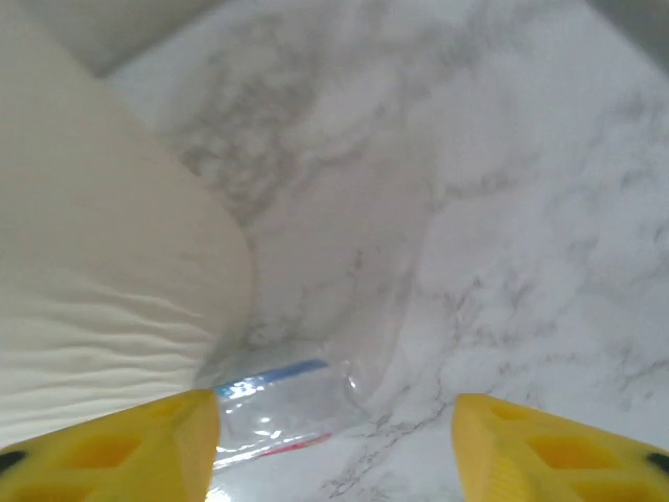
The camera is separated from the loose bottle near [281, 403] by 31.1 cm.
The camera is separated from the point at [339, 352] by 31.1 cm.
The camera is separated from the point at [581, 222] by 29.3 cm.
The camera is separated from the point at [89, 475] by 6.0 cm.
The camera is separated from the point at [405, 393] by 29.1 cm.
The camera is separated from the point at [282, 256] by 34.8 cm.
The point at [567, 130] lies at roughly 31.6 cm from the camera.
